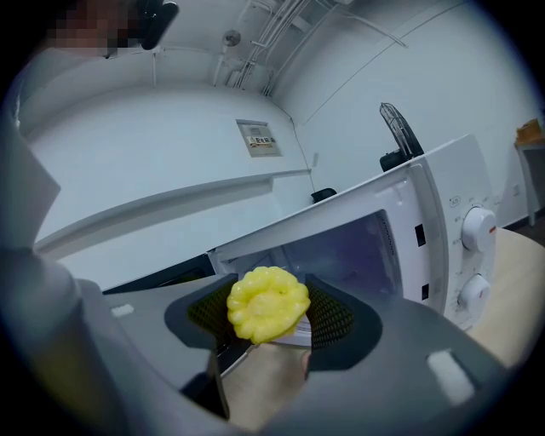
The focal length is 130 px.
**Check whether the distance from the camera to the spot at pixel 377,189 is below 44 mm. Write 1 for yes and 0 for no.**
0

**If you stretched a string from the small sign seen at 257,136 straight to the spot at pixel 320,178, how long would it be in millimeters? No need to be exact.**
Roughly 948 mm.

**The spot at pixel 155,229 is how far from the spot at pixel 169,256 in millimeters? No need to be exact.**
Roughly 225 mm.

**Find which of the spot at pixel 230,178 and the spot at pixel 320,178 lies farther from the camera.**
The spot at pixel 320,178.

**So how far away from us is the spot at pixel 169,256 in this picture in millimeters? No need to be exact.**
Roughly 751 mm.

